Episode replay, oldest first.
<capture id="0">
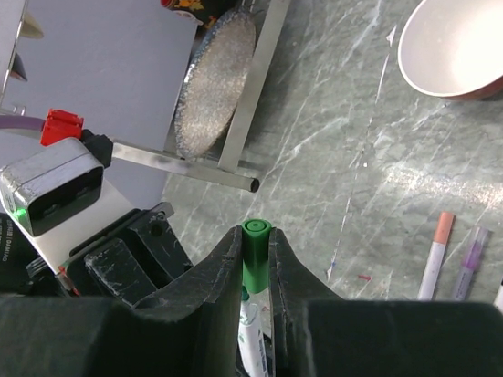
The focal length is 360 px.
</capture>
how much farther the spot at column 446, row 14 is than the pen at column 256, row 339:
0.156 m
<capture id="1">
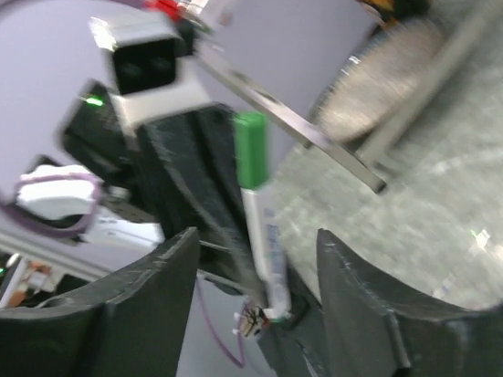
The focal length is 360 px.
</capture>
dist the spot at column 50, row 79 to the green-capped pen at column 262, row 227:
0.704 m
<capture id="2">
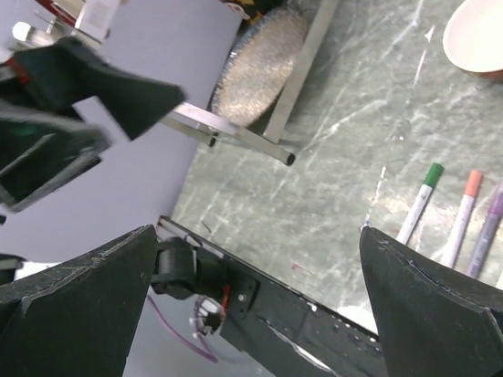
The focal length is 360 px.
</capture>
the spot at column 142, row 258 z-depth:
0.138 m
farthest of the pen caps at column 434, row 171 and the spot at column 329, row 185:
the spot at column 329, row 185
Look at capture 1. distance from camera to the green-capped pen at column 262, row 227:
0.163 m
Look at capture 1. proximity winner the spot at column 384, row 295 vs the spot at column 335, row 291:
the spot at column 384, row 295
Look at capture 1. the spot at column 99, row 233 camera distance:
0.538 m
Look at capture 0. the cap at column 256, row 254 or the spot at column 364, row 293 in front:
the cap at column 256, row 254
